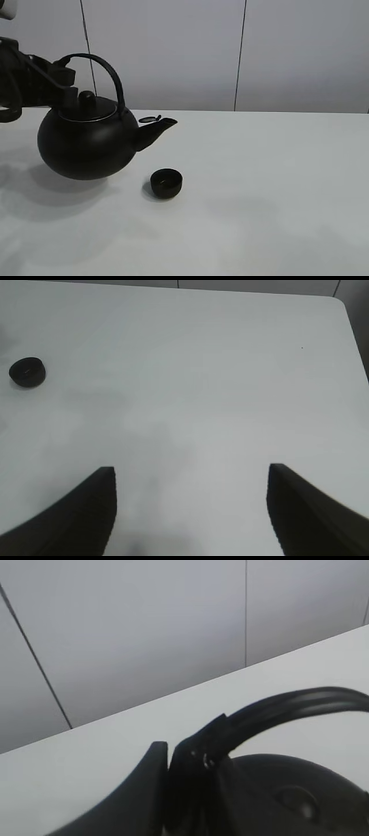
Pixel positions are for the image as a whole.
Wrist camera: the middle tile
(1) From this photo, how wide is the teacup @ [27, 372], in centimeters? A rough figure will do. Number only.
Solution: 4
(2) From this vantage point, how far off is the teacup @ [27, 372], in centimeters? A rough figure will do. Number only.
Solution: 44
